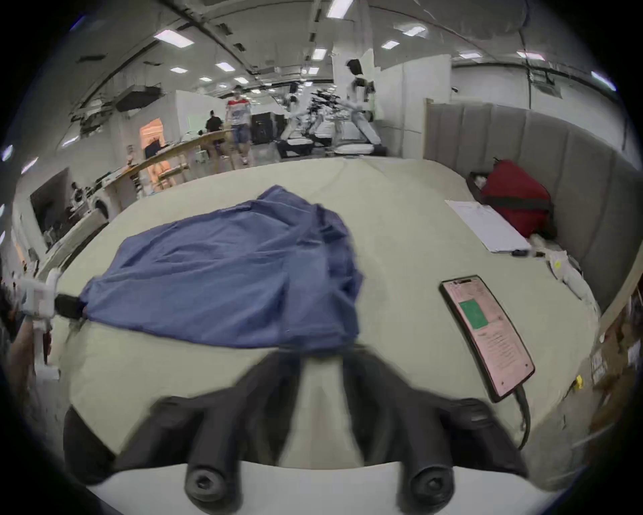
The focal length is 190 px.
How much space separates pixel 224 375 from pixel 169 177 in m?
3.440

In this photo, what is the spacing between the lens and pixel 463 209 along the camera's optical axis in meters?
0.378

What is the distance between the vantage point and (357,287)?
8.91 inches

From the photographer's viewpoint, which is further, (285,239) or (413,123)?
(413,123)

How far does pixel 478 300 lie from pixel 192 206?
0.768 meters

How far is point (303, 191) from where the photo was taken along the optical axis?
0.505 m

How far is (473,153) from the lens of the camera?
503mm

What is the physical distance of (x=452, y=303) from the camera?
0.191m

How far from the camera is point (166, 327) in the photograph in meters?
0.184

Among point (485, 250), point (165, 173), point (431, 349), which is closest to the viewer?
point (431, 349)

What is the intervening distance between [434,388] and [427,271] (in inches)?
6.36

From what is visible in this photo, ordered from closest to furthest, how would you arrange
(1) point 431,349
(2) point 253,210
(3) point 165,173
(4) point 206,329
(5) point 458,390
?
(5) point 458,390
(1) point 431,349
(4) point 206,329
(2) point 253,210
(3) point 165,173

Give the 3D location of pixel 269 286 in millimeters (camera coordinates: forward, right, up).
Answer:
(225, -64, -35)

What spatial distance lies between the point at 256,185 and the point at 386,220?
46.6 cm

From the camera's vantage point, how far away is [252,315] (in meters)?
0.195

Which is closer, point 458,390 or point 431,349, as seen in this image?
point 458,390

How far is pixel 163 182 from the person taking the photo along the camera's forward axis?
2391 mm

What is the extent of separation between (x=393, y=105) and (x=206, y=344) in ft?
12.466

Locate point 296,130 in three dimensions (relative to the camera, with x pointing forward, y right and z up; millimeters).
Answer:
(3252, -503, 2554)

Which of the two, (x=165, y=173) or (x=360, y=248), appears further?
(x=165, y=173)

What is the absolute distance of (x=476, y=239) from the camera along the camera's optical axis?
0.289 m

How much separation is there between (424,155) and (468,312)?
1034 millimetres

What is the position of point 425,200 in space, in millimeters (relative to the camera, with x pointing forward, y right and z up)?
(425, 264, 146)
